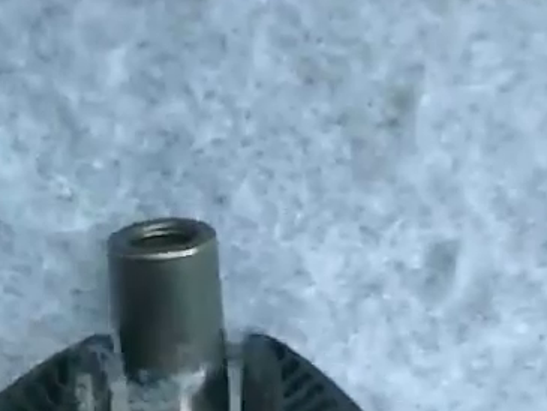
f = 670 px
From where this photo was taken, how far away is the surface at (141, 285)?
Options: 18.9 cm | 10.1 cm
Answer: 10.1 cm
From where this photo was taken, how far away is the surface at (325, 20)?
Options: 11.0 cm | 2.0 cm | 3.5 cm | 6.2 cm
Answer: 11.0 cm
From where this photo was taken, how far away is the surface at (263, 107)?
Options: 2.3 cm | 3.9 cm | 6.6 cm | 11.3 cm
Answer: 11.3 cm
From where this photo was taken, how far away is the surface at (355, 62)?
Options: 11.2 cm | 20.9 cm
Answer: 11.2 cm
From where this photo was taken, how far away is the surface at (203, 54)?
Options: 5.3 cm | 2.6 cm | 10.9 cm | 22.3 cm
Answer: 10.9 cm
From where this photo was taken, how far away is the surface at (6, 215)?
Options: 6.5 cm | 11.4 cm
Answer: 11.4 cm
